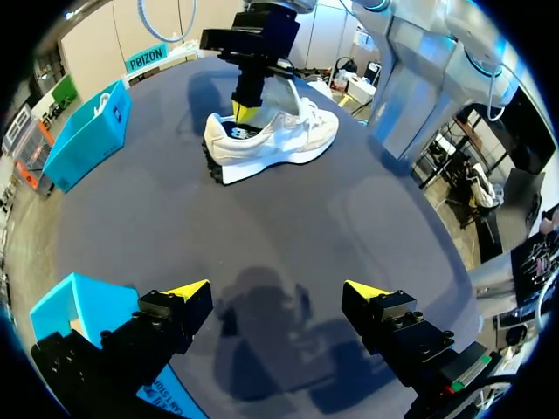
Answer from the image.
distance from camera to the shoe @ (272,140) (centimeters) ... 28.1
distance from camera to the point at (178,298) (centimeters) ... 6.6
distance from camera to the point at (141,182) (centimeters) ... 31.8
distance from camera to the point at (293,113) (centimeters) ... 29.5
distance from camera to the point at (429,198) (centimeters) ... 130.8
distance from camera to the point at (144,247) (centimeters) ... 26.1
